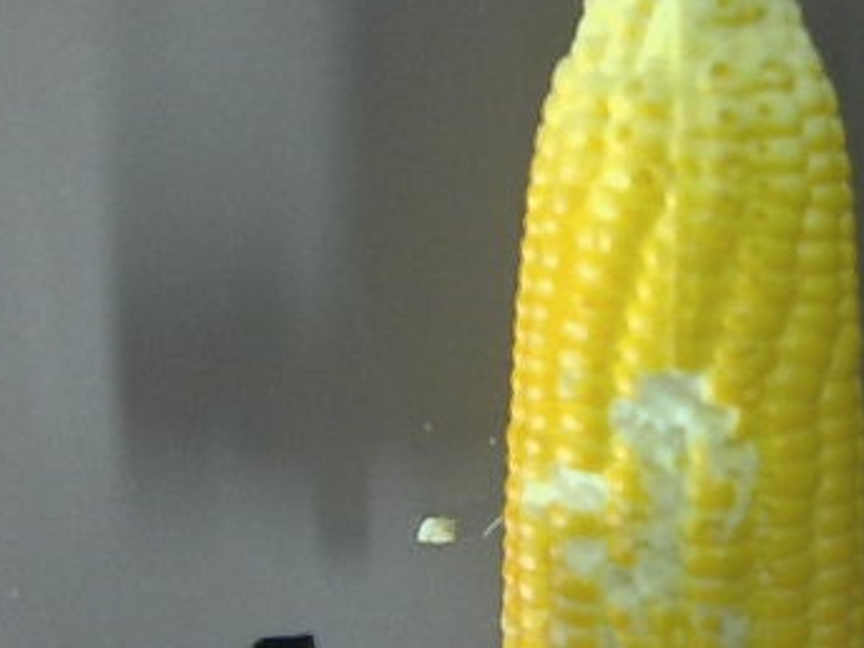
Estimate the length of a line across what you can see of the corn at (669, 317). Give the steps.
Real span ≈ 4.3 cm
Edges: (516, 317), (857, 317)
Apparent span = 857 − 516 = 341 px
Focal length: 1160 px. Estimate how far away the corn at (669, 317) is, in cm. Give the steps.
Distance = focal length × real span ÷ apparent span = 1160 × 4.3 ÷ 341 = 14.6 cm
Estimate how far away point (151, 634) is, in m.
0.186
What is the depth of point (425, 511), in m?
0.185
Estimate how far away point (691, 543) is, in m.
0.138
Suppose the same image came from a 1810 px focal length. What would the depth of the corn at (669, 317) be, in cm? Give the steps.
Distance = focal length × real span ÷ apparent span = 1810 × 4.3 ÷ 341 = 22.8 cm
